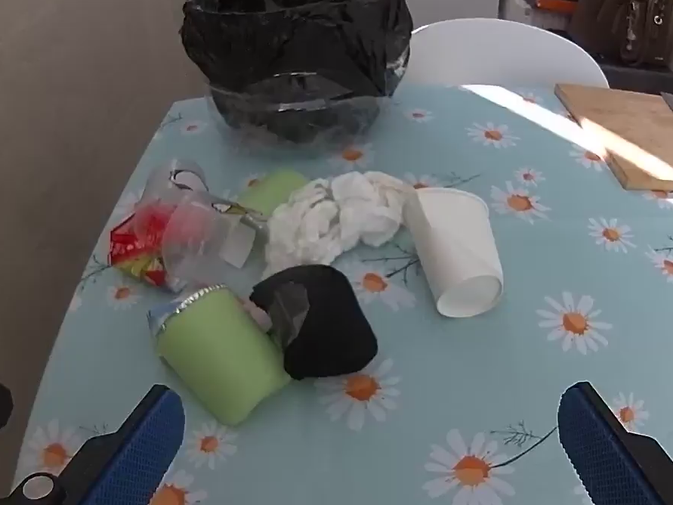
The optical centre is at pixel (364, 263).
Where is the white paper cup located with respect to the camera? Answer as x, y, z in inches, with axes x right, y down, z forward.

(2.6, -1.1, 14.0)

